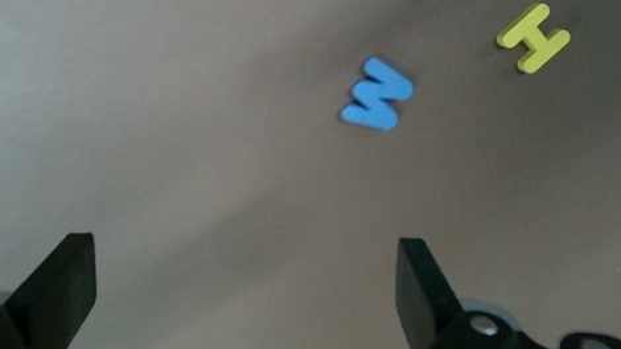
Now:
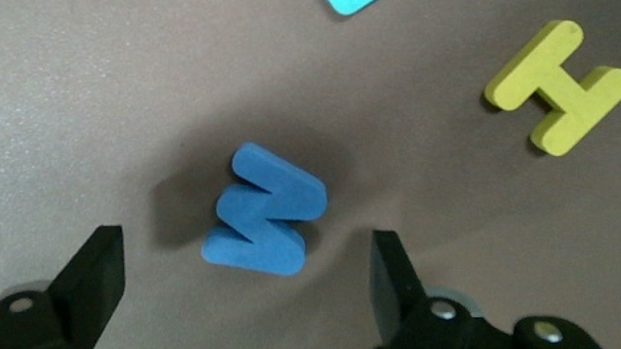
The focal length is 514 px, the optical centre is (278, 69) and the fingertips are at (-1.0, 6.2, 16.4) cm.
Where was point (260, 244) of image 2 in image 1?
[374, 111]
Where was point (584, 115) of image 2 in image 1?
[545, 53]
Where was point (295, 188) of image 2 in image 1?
[396, 83]
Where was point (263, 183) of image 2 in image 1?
[380, 78]
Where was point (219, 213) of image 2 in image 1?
[354, 94]
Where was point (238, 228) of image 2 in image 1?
[363, 102]
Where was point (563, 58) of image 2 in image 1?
[538, 23]
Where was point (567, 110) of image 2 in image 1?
[537, 50]
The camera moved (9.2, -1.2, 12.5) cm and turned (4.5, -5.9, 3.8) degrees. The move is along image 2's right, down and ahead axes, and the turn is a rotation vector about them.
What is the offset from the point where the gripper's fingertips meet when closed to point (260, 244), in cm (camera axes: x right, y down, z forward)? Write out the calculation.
In image 1: (374, 111)
Lens distortion: small
Without the rotation = (374, 111) rotated by (-4.5, 5.9, -3.8) degrees = (435, 145)
Parallax in x = 435 − 260 = 175 px
Pixels from centre = 435 − 278 = 157 px
Depth = (focal length × move right − pixels from centre × move ahead) / parallax = (514 × 9.2 − 157 × 12.5) / 175 = (4728.8 − 1962.5) / 175 = 2766.3 / 175 = 15.8 cm
Right of the camera = (x − centre x) × depth / focal length = (260 − 278) × 15.8 / 514 = -0.6 cm
Down from the camera = (y − centre y) × depth / focal length = (244 − 69) × 15.8 / 514 = 5.4 cm
From the fingertips = (right, down, depth) − fingertips = (-0.6, 5.4, 15.8) − (-1.0, 6.2, 16.4) = (0.4, -0.8, -0.6) cm
Between the fingers? yes
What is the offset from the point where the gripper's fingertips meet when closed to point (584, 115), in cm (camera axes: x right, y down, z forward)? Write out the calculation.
In image 1: (545, 53)
Lens distortion: too large to triangulate
Estimated depth ≈ 14.7 cm
Right of the camera = (x − centre x) × depth / focal length = (584 − 278) × 14.7 / 514 = 8.8 cm
Down from the camera = (y − centre y) × depth / focal length = (115 − 69) × 14.7 / 514 = 1.3 cm
From the fingertips = (right, down, depth) − fingertips = (8.8, 1.3, 14.7) − (-1.0, 6.2, 16.4) = (9.8, -4.9, -1.7) cm
Between the fingers? no
